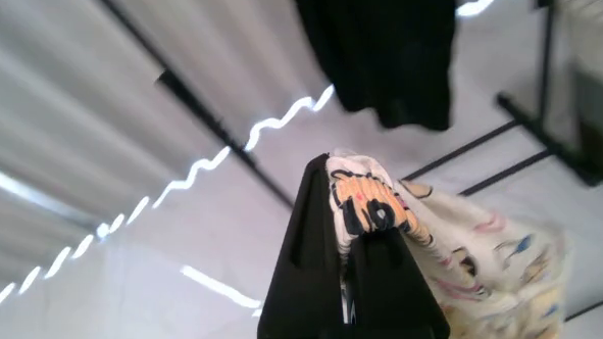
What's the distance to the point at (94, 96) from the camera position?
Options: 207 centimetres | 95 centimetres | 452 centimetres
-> 95 centimetres
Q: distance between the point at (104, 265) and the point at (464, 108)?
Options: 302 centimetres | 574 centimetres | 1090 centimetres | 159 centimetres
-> 159 centimetres
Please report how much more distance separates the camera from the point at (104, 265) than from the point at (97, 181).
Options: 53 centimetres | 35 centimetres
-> 35 centimetres
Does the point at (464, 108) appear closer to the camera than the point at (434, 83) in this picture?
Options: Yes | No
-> No
